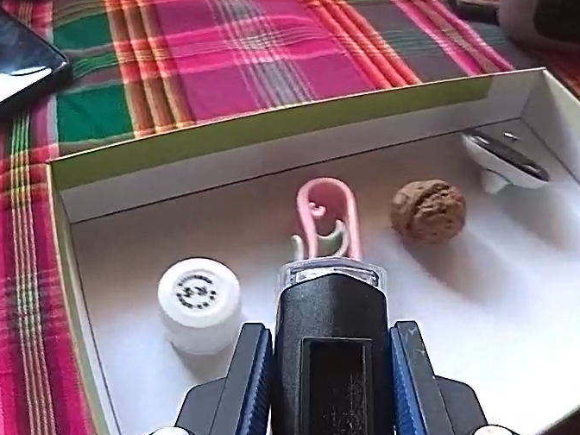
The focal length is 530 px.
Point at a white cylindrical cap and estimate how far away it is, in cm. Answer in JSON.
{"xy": [200, 293], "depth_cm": 16.3}
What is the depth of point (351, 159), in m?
0.240
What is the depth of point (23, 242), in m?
0.185
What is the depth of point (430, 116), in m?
0.246
